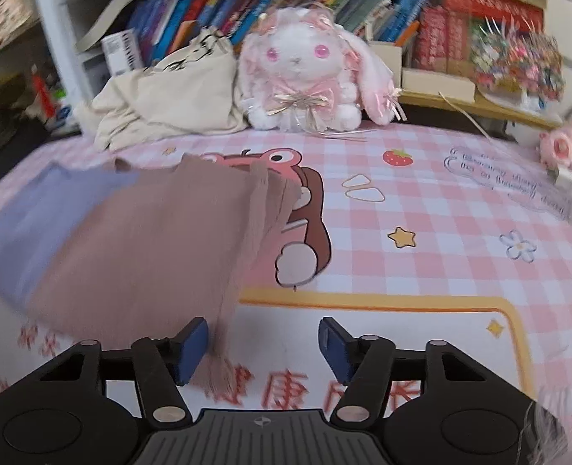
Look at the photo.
Distance, the surface at column 321, row 207 to the surface at column 426, row 228? Tell me briefly.
=> About 0.101 metres apart.
Which sits in front relative to the camera, the surface at column 379, row 230 or the surface at column 340, row 388? Tell me briefly.
=> Should be the surface at column 340, row 388.
Of the surface at column 117, row 55 and the surface at column 321, row 207, is the latter farther from the camera? True or false?
=> False
From where this photo was taken, how far away is the surface at column 17, row 176? Tell me briefly.
=> Maybe 0.456 metres.
Nearer to camera: the surface at column 347, row 355, or the surface at column 426, row 228? Tell me briefly.
=> The surface at column 347, row 355, by the look of it.
How far is the surface at column 117, row 55 to the surface at column 379, row 230? Tell me briefly.
=> Close to 0.513 metres.
